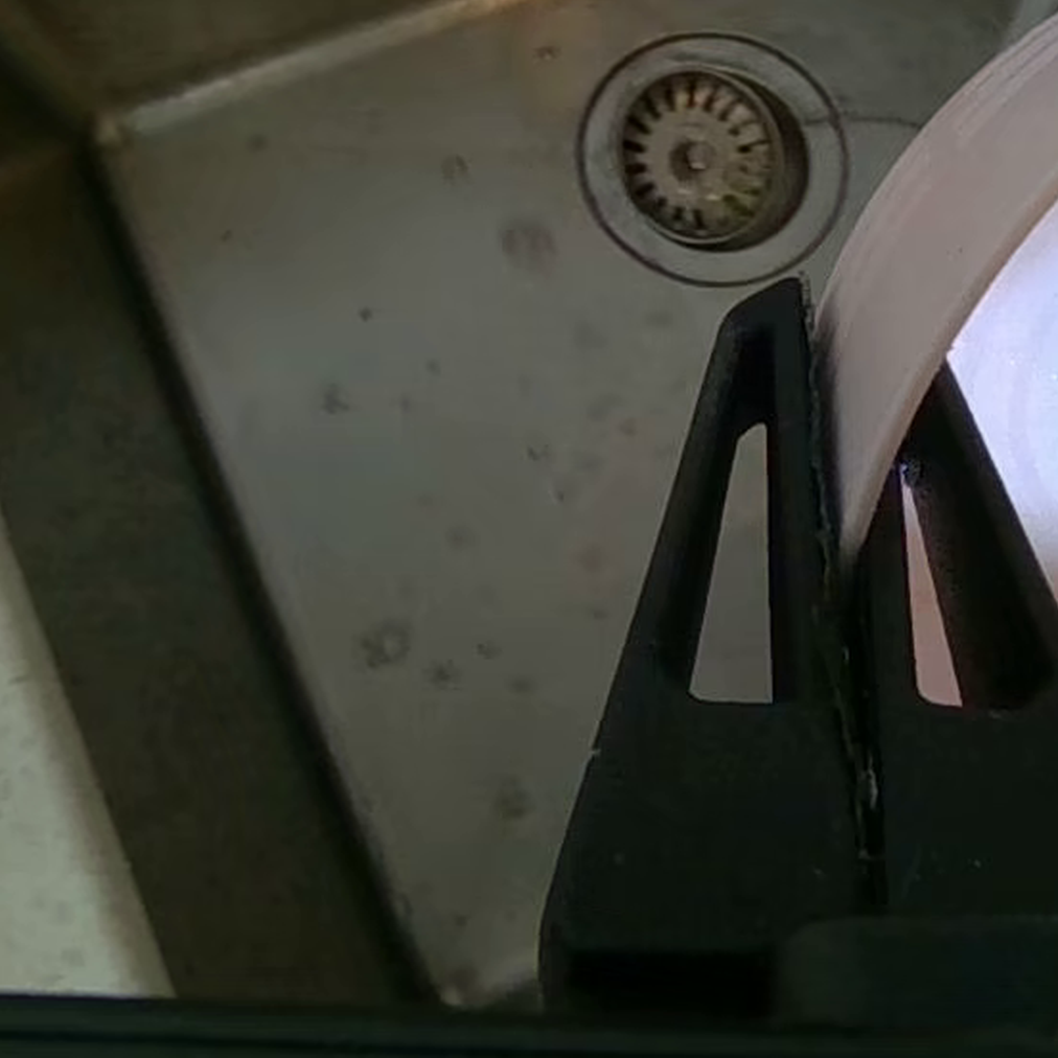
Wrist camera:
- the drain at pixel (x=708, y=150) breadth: 0.113 m.
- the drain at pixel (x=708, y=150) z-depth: 0.533 m.
